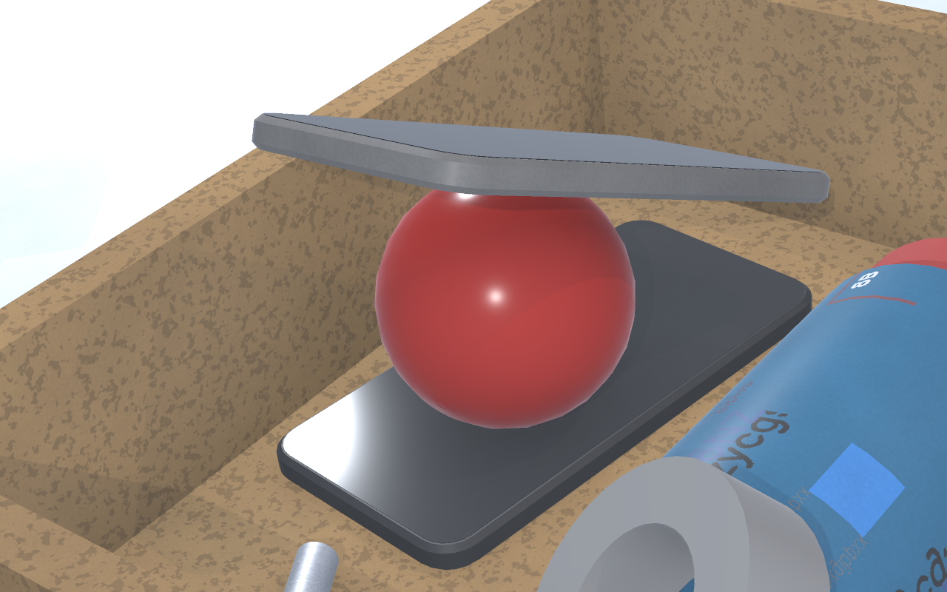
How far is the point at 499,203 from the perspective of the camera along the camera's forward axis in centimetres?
44.7

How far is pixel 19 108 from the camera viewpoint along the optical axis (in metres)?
0.697

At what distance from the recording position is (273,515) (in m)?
0.472

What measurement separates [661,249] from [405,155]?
0.171 meters

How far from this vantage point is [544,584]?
33.7 cm

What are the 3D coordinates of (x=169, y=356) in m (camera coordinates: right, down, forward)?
(-0.077, 0.015, 0.463)

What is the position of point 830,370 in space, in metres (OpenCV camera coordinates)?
(0.074, 0.015, 0.379)

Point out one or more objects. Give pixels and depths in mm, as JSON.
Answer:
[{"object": "ball", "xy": [504, 305], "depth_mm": 438}]

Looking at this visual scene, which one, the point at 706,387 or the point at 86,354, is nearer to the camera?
the point at 86,354

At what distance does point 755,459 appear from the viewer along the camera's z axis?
35.7 centimetres

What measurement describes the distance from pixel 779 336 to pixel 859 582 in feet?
0.572

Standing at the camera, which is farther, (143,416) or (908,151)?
(908,151)

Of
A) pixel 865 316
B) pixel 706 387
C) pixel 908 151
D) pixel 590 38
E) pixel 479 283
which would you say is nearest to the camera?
pixel 865 316

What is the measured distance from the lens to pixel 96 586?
1.135 ft

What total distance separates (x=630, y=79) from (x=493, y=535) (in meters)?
0.189

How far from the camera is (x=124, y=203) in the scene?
62.6 cm

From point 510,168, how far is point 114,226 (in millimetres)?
256

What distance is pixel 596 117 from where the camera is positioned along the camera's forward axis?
1.942ft
